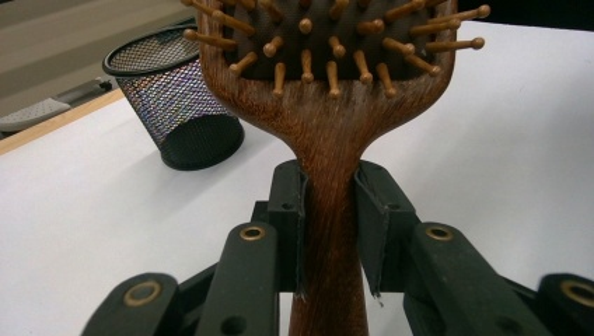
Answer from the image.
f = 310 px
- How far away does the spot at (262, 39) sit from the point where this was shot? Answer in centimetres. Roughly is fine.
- It's roughly 8 centimetres from the lens.
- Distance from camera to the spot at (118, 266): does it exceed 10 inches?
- nope
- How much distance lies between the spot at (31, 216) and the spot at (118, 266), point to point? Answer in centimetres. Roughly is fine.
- About 12 centimetres.
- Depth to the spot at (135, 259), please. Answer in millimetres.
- The depth is 211 millimetres.
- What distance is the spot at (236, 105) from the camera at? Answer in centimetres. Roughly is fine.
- Estimated at 8 centimetres.
